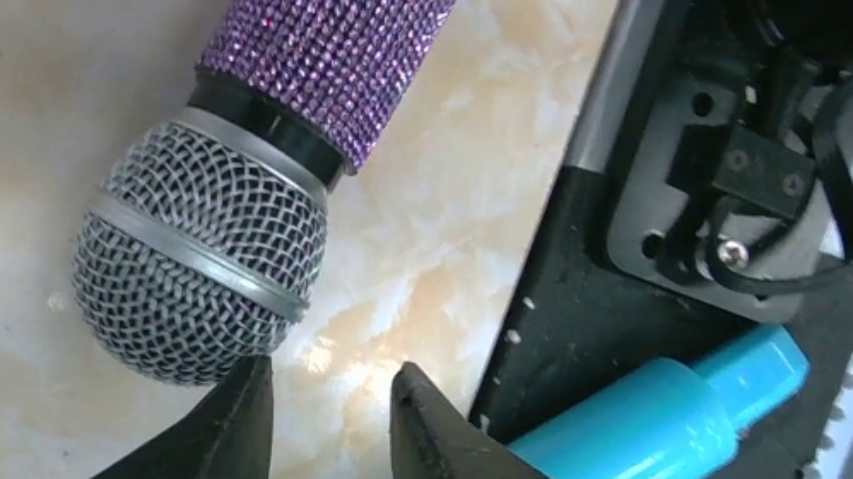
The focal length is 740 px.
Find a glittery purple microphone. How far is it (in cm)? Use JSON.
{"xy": [204, 230], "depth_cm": 13.7}
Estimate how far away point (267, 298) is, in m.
0.142
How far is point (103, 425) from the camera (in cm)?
18.3
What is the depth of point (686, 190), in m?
0.203
